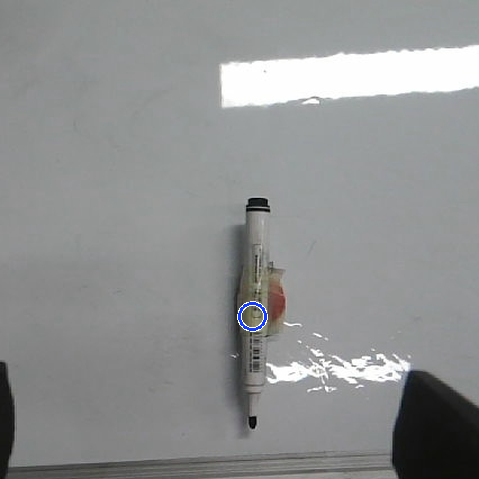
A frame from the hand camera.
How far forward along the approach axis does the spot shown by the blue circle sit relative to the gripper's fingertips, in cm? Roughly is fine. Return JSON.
{"answer_cm": 20}
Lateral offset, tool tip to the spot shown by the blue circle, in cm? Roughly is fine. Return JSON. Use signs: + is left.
{"left_cm": -3}
